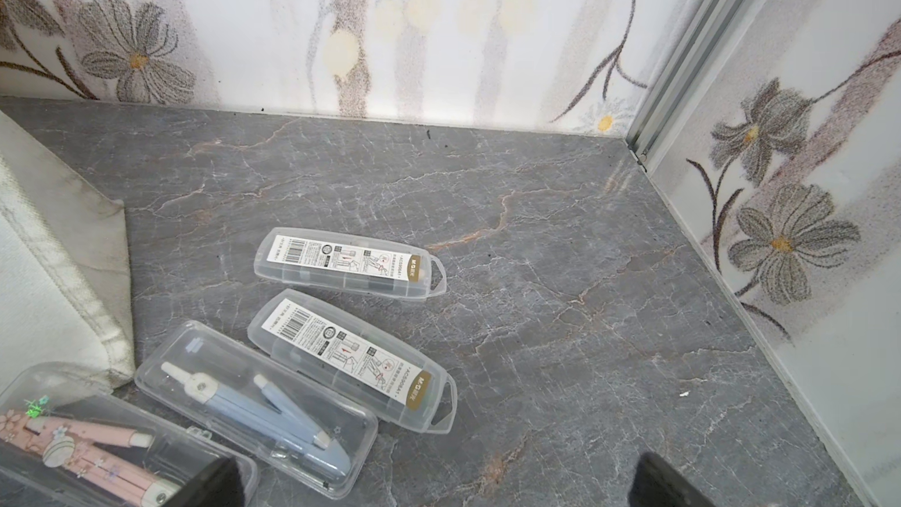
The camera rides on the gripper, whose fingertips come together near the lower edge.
nearest to the jaws — the pink-compass case at 106,452 or the blue-compass case at 257,407?
1: the blue-compass case
2: the pink-compass case
1
